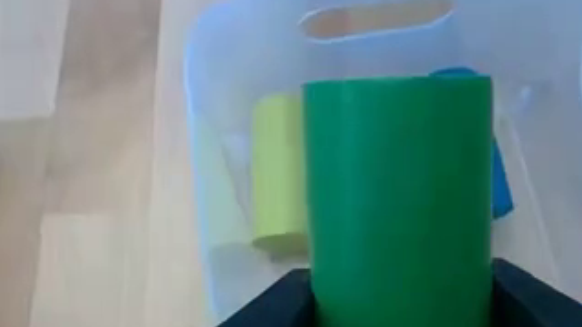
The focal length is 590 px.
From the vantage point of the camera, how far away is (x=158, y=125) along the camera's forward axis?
0.278 metres

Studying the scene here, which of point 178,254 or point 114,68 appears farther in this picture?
point 114,68

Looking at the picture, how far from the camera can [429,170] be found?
0.265ft

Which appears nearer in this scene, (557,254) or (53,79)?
(557,254)

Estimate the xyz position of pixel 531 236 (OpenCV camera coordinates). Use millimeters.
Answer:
(102, 31, 245)

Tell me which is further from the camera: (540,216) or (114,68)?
(114,68)

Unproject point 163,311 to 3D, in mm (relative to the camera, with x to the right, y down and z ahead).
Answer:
(-53, 62, 247)

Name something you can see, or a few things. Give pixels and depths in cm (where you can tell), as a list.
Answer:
- clear plastic bin [562, 73]
- green cylinder block [398, 221]: 8.2 cm

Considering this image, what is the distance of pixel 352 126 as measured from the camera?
0.083 m

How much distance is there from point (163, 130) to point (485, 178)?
8.30 inches

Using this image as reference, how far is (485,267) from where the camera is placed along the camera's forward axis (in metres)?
0.087

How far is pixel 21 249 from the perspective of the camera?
0.262m

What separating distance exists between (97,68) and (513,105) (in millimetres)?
197

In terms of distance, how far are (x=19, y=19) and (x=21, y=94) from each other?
0.043 meters

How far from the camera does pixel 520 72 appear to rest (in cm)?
25.5

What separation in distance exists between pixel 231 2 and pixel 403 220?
0.456 feet

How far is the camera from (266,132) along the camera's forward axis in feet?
0.792

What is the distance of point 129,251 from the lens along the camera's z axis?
25.7cm
